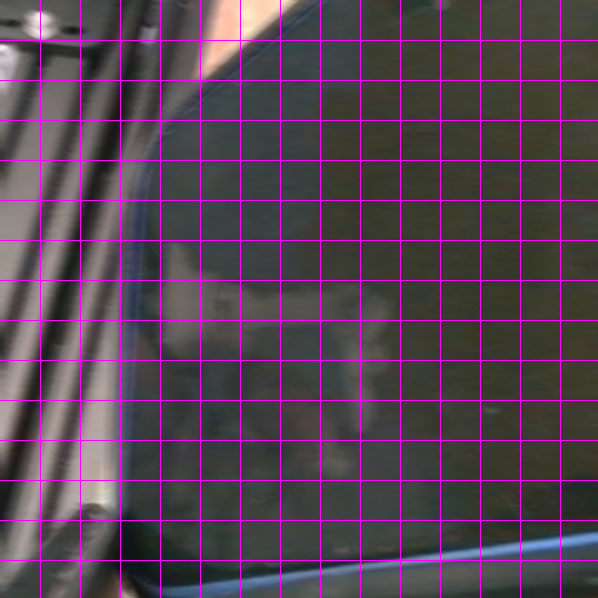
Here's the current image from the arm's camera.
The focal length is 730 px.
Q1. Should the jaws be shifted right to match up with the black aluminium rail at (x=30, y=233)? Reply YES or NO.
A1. NO.

